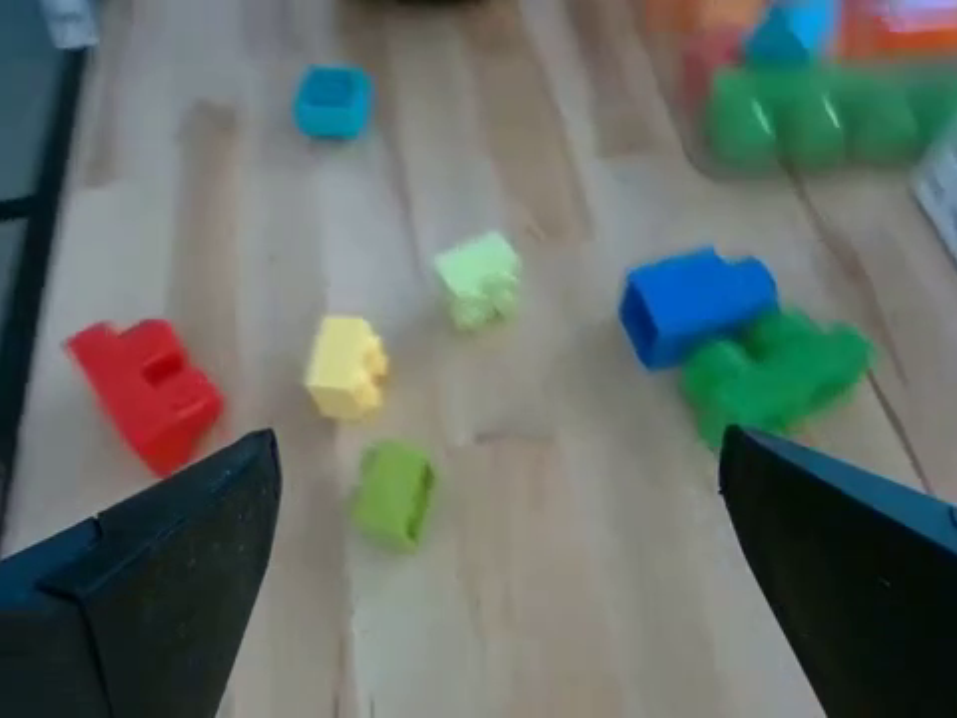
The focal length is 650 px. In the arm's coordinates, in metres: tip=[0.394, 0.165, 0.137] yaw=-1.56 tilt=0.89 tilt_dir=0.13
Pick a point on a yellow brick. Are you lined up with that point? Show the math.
Yellow brick: pixel (345, 377)
Where the gripper would land if lowered vertically: (544, 606)
Gap right in the image ≈ -0.070 m
Gap up in the image ≈ 0.079 m
Image right, in the arm's axes = (cos(yaw), sin(yaw)) = (cos(-1.56), sin(-1.56)) = (0.011, -1.000)
Image up, in the arm's axes = (-sin(yaw), cos(yaw)) = (1.000, 0.011)
Move = gap right × image right + gap up × image up = -0.070 × (0.011, -1.000) + 0.079 × (1.000, 0.011) = (0.078, 0.071) m
New position = tip + move = (0.394, 0.165) + (0.078, 0.071) = (0.472, 0.236) m
Distance to move = √(0.078² + 0.071²) = 0.105 m
Lined up (within 0.02 m)? 0.105 ≥ 0.02, so no
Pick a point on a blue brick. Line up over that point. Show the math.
Blue brick: pixel (694, 296)
Where the gripper would land if lowered vertically: (544, 606)
Gap right in the image ≈ 0.066 m
Gap up in the image ≈ 0.110 m
Image right, in the arm's axes = (cos(yaw), sin(yaw)) = (cos(-1.56), sin(-1.56)) = (0.011, -1.000)
Image up, in the arm's axes = (-sin(yaw), cos(yaw)) = (1.000, 0.011)
Move = gap right × image right + gap up × image up = 0.066 × (0.011, -1.000) + 0.110 × (1.000, 0.011) = (0.111, -0.065) m
New position = tip + move = (0.394, 0.165) + (0.111, -0.065) = (0.505, 0.100) m
Distance to move = √(0.111² + (-0.065)²) = 0.129 m
Lined up before moving (within 0.02 m)? 0.129 ≥ 0.02, so no
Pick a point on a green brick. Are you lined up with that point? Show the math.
Green brick: pixel (762, 377)
Where the gripper would land if lowered vertically: (544, 606)
Gap right in the image ≈ 0.085 m
Gap up in the image ≈ 0.073 m
Image right, in the arm's axes = (cos(yaw), sin(yaw)) = (cos(-1.56), sin(-1.56)) = (0.011, -1.000)
Image up, in the arm's axes = (-sin(yaw), cos(yaw)) = (1.000, 0.011)
Move = gap right × image right + gap up × image up = 0.085 × (0.011, -1.000) + 0.073 × (1.000, 0.011) = (0.074, -0.084) m
New position = tip + move = (0.394, 0.165) + (0.074, -0.084) = (0.468, 0.081) m
Distance to move = √(0.074² + (-0.084)²) = 0.112 m
Lined up (within 0.02 m)? 0.112 ≥ 0.02, so no
